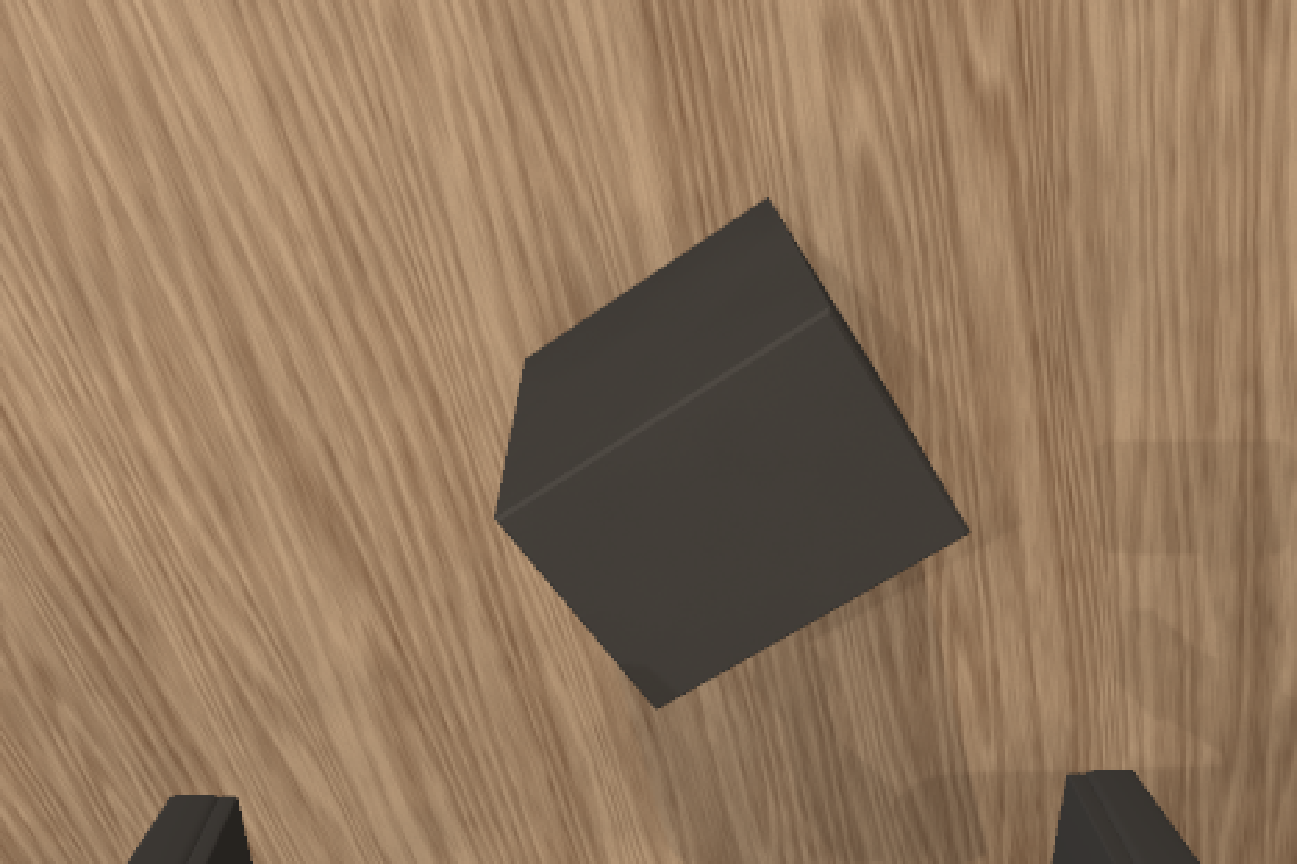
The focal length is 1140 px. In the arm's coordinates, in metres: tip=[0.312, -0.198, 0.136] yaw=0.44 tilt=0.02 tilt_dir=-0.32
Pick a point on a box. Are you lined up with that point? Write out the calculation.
Box: pixel (715, 462)
Going straight down, the gripper lands at: (637, 478)
Gap right in the picture ≈ 0.015 m
Gap up in the picture ≈ 0.003 m
Picture right, in the arm's axes = (cos(yaw), sin(yaw)) = (cos(0.44), sin(0.44)) = (0.905, 0.426)
Picture up, in the arm's axes = (-sin(yaw), cos(yaw)) = (-0.426, 0.905)
Move = gap right · picture right + gap up · picture up = 0.015 · (0.905, 0.426) + 0.003 · (-0.426, 0.905) = (0.012, 0.009) m
New position = tip + move = (0.312, -0.198) + (0.012, 0.009) = (0.324, -0.189) m
Length of the move = √(0.012² + 0.009²) = 0.015 m
Lined up (within 0.02 m)? 0.015 < 0.02, so yes
